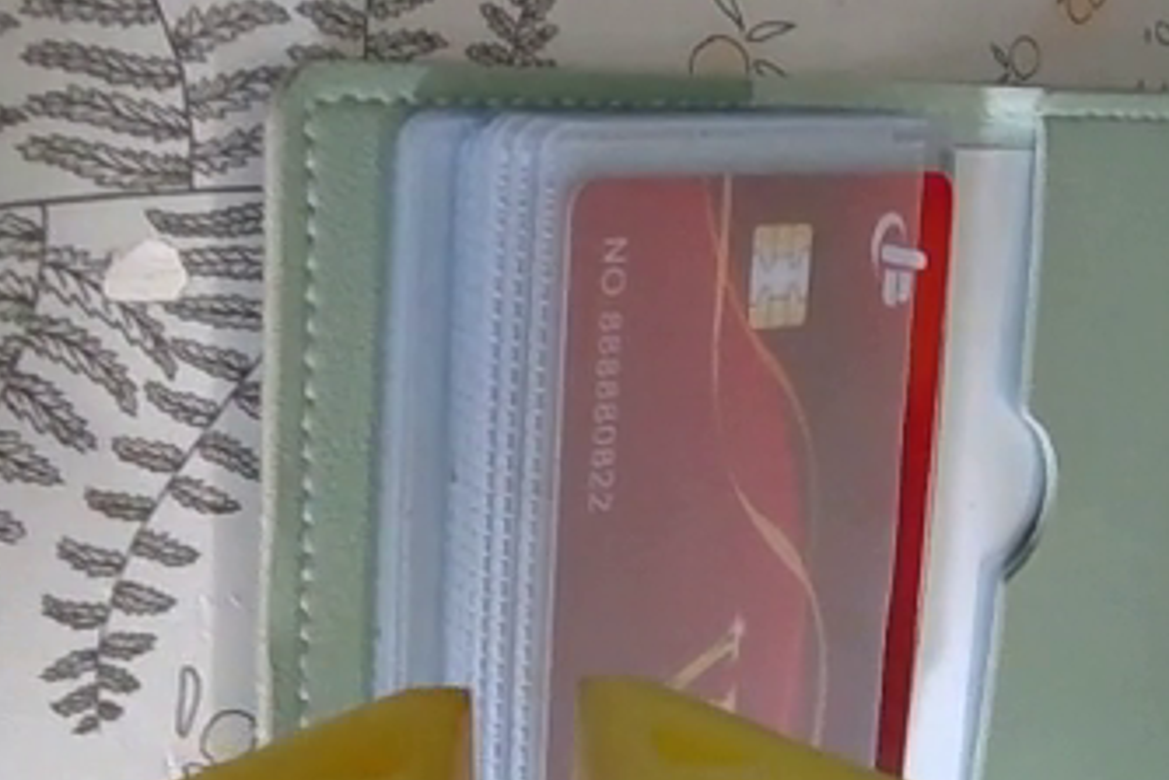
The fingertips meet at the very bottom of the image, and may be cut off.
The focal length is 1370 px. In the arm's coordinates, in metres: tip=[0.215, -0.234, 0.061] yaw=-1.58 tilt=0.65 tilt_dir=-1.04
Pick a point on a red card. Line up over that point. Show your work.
Red card: pixel (736, 459)
Going straight down, the gripper lands at: (264, 557)
Error right in the image ≈ 0.048 m
Error up in the image ≈ 0.004 m
Image right, in the arm's axes = (cos(yaw), sin(yaw)) = (cos(-1.58), sin(-1.58)) = (-0.009, -1.000)
Image up, in the arm's axes = (-sin(yaw), cos(yaw)) = (1.000, -0.009)
Move = error right * image right + error up * image up = 0.048 * (-0.009, -1.000) + 0.004 * (1.000, -0.009) = (0.004, -0.048) m
New position = tip + move = (0.215, -0.234) + (0.004, -0.048) = (0.219, -0.282) m
Length of the move = sqrt(0.004^2 + (-0.048)^2) = 0.048 m
Already lined up (within 0.02 m)? 0.048 >= 0.02, so no
